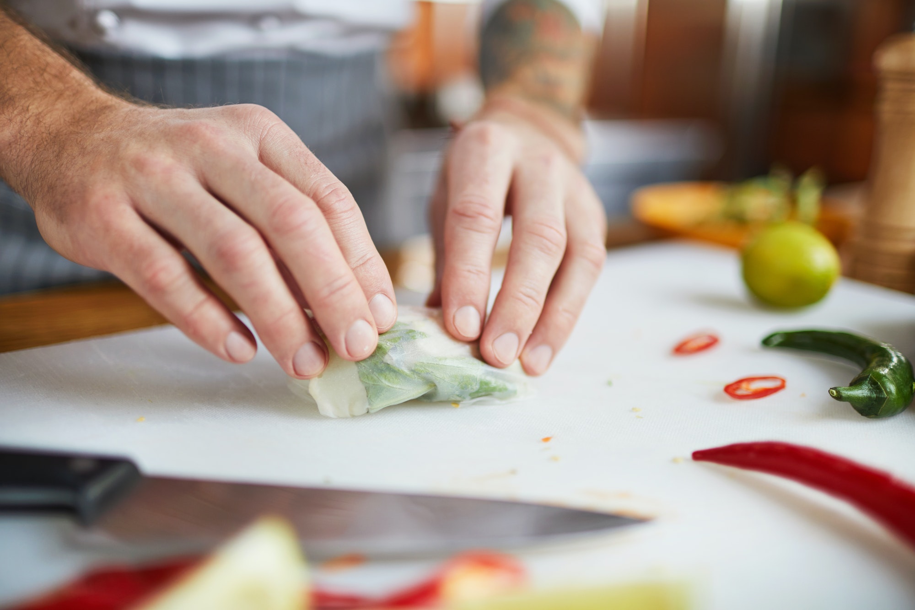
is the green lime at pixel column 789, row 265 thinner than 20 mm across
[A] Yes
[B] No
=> [B]
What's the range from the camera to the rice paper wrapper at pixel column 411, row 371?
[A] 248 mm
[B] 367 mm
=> [B]
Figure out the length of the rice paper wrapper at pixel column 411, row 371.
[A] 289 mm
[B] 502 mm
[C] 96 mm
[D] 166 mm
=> [C]
